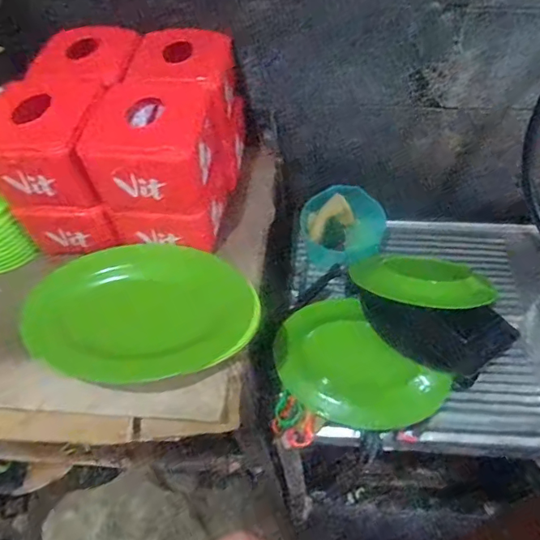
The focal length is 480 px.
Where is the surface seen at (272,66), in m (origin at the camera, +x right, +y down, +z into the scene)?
(0.005, -0.296, 0.683)

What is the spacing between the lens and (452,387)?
682 mm

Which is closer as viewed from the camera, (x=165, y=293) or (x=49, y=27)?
(x=165, y=293)

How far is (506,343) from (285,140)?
1.539ft

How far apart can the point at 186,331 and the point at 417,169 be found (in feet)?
1.571

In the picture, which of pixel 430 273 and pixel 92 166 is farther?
pixel 430 273

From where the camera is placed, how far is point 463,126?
709 mm

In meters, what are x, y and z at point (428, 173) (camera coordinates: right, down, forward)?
(0.276, -0.168, 0.800)

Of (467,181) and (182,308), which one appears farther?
(467,181)

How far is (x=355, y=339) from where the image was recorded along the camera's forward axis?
71.3cm

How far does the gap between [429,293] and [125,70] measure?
20.10 inches

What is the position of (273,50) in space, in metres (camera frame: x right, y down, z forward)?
(0.006, -0.313, 0.670)

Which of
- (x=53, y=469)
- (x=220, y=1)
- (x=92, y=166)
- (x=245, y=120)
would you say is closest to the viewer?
(x=92, y=166)

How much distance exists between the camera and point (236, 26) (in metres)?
0.660

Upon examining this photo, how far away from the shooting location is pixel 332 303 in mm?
729

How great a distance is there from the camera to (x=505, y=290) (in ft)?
2.482

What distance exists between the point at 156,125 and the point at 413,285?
17.08 inches

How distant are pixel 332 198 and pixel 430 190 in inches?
7.08

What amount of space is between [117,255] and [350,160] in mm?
411

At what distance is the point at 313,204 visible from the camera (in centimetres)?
81.8

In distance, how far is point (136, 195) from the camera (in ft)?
1.776

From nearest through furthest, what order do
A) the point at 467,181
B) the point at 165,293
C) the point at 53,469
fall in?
the point at 165,293 → the point at 467,181 → the point at 53,469

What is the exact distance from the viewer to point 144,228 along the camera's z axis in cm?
60.6
